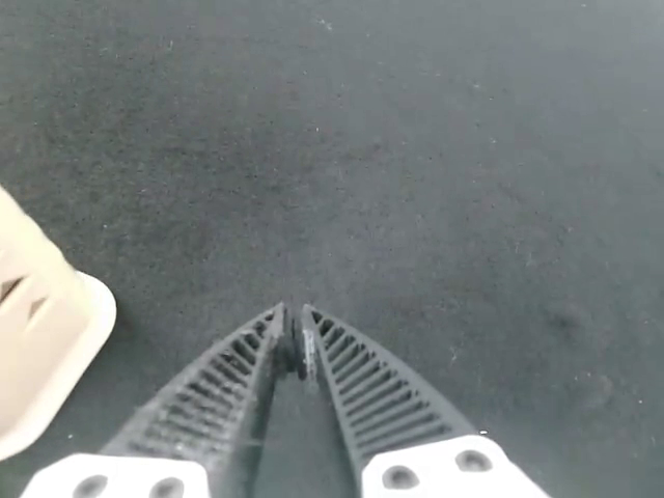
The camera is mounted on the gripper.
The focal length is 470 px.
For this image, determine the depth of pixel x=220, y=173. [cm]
approximately 23.2 cm

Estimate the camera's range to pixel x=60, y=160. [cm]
approximately 22.6 cm

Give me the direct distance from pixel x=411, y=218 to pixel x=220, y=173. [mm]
approximately 96 mm

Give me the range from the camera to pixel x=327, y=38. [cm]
approximately 28.6 cm

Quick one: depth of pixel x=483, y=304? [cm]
approximately 21.2 cm

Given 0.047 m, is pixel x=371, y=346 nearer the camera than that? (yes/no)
no

